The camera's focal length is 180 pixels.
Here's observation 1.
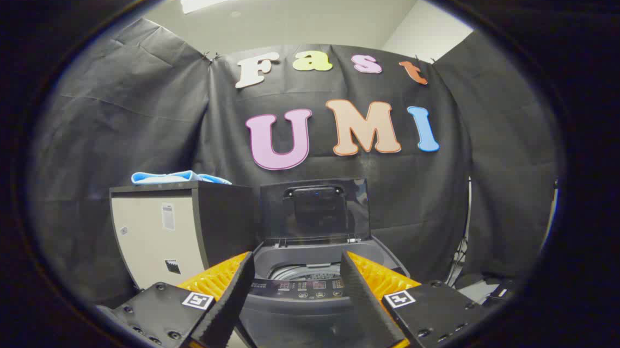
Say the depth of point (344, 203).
562 mm
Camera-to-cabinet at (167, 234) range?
265 mm
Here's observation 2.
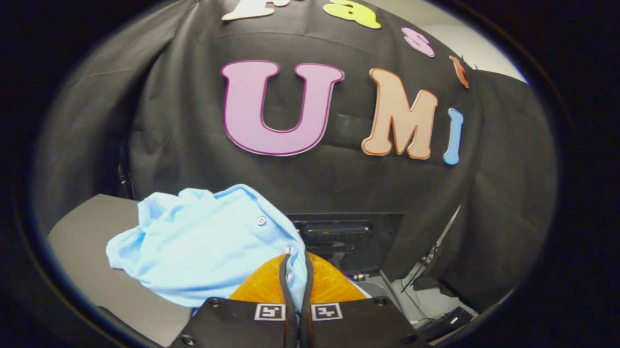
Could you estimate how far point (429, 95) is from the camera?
495 mm
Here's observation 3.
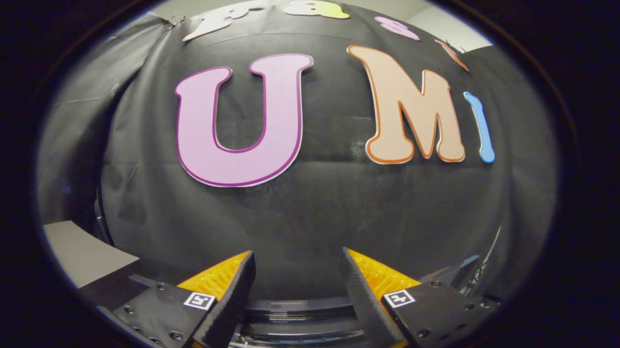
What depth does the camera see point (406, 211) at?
327 mm
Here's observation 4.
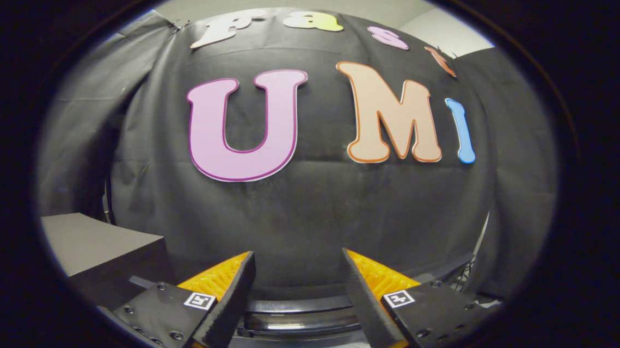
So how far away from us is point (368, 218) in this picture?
405 mm
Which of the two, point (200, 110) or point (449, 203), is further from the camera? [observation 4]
point (449, 203)
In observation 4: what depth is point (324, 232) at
395 mm
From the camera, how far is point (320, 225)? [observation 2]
340 mm
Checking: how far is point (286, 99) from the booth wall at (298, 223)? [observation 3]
263 mm
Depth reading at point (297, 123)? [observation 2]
475 mm
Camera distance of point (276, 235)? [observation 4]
386 mm
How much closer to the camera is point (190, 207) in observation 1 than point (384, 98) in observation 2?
178 mm
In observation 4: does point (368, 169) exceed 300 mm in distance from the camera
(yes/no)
yes
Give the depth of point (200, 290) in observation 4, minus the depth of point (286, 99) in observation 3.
-236 mm
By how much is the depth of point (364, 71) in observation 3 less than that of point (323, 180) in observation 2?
246 mm
